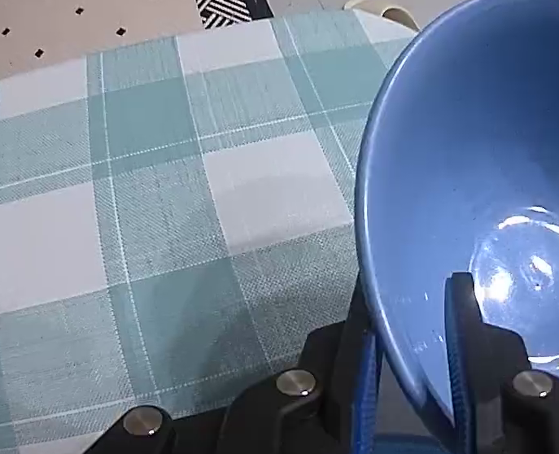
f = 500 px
**Question:** Length of the straight line joining the point at [151, 344] and the point at [513, 89] in cm? Use a full sentence.
**Answer:** Between the point at [151, 344] and the point at [513, 89], the distance is 25.2 cm.

**Question:** Length of the straight line joining the point at [307, 85] and the point at [128, 15] in cm? Use a full sentence.
**Answer:** Between the point at [307, 85] and the point at [128, 15], the distance is 108.2 cm.

**Question:** Length of the straight line joining the point at [347, 97] and the point at [106, 323] in cm? Use a full sentence.
**Answer:** Between the point at [347, 97] and the point at [106, 323], the distance is 26.3 cm.

**Question:** Order the point at [513, 89] and the point at [106, 323] by distance to the camera: which is closest? Use a full sentence.
**Answer:** Of the point at [513, 89] and the point at [106, 323], the camera is closer to the point at [513, 89].

**Question:** What's the difference between how far the point at [347, 97] is and how far the point at [151, 344] is from the camera in cm? Use a full sentence.
**Answer:** Along the viewing axis, the point at [347, 97] lies beyond the point at [151, 344] by 10.3 cm.

**Question:** Between the point at [6, 194] and the point at [307, 85], what's closest to the camera? Use a full sentence.
**Answer:** Of the two, the point at [6, 194] and the point at [307, 85], the one nearest the camera is the point at [6, 194].

**Question:** The point at [128, 15] is how far from the camera in cm? Use a full sentence.
**Answer:** From where the picture was taken, the point at [128, 15] is about 127.5 cm away.

